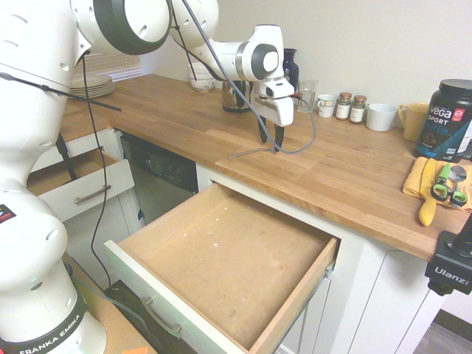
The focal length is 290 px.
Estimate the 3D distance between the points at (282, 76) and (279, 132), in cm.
15.6
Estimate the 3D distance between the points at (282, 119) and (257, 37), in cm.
21.2
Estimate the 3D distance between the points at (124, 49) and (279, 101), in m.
0.470
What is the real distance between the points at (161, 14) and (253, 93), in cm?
55.6
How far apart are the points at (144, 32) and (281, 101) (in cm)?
46.9
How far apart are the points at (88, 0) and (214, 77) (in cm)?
44.3
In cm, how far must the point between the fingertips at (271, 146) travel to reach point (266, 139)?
4.1
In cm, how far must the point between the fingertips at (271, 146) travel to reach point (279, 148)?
4.9
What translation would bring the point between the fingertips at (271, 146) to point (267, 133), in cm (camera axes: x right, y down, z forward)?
-1.2, -4.4, 2.1
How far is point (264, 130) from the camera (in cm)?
93.4
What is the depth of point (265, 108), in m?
0.850
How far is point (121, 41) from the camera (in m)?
0.363
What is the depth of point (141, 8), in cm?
34.5
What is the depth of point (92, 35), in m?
0.378
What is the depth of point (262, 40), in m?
0.701
